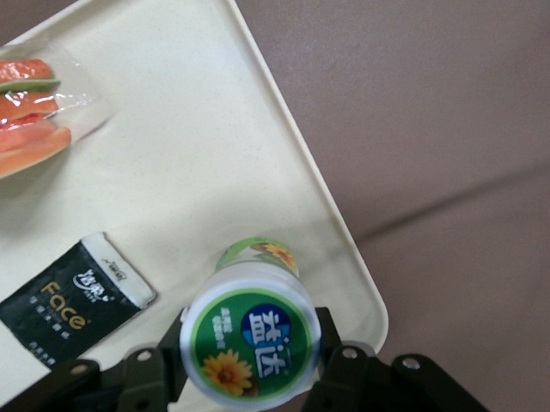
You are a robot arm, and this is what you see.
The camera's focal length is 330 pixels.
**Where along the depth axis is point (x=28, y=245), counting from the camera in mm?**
Around 213 millimeters

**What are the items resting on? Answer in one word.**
Tray

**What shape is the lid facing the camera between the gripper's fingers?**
The lid is round.

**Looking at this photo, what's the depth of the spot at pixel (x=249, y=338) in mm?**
Around 124 millimeters

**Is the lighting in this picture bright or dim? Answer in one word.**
Dim

